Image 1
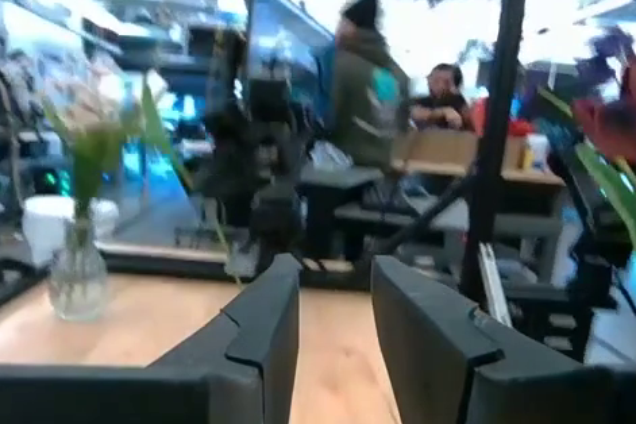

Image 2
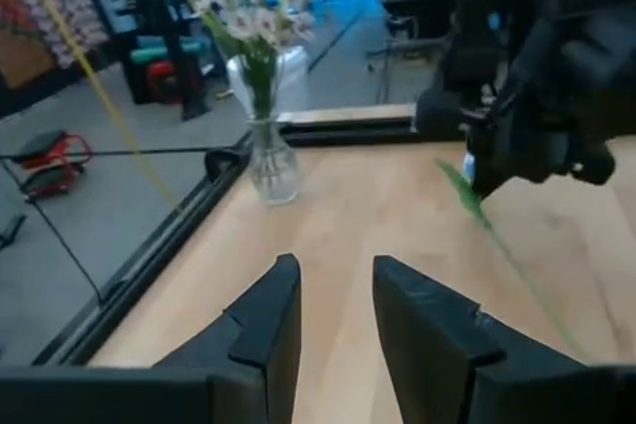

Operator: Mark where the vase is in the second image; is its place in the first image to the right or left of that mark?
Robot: left
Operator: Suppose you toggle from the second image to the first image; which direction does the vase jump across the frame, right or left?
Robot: left
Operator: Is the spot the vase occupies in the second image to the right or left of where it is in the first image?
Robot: right
